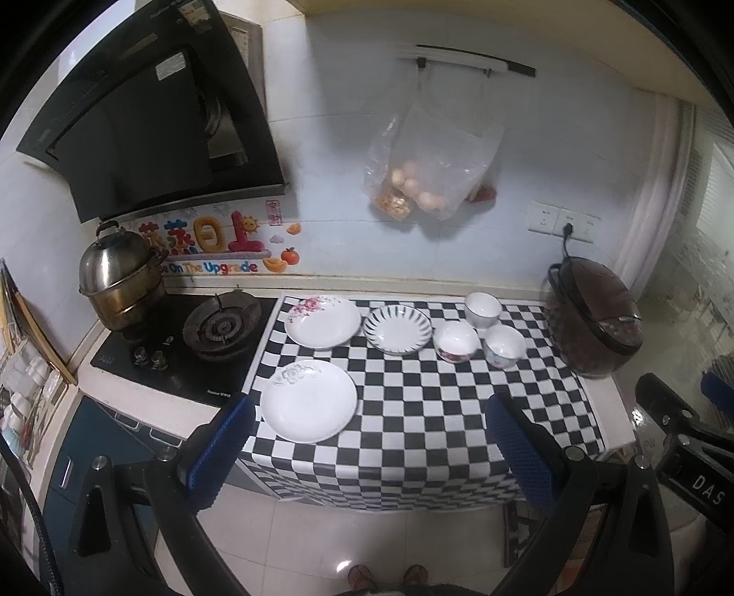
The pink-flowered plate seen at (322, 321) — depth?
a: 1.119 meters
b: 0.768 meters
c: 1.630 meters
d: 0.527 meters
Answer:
b
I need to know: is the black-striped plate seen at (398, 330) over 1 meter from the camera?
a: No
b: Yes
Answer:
a
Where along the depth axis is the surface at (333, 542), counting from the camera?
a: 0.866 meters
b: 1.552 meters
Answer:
a
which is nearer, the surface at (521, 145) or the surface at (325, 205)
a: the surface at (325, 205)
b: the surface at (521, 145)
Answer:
b
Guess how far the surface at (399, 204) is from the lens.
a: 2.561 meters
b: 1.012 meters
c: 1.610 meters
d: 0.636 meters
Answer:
d
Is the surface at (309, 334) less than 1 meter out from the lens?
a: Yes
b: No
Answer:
a
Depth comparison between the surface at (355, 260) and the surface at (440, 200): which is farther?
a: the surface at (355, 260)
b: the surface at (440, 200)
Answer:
a
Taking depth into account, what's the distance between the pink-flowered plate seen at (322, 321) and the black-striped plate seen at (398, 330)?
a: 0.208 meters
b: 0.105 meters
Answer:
a
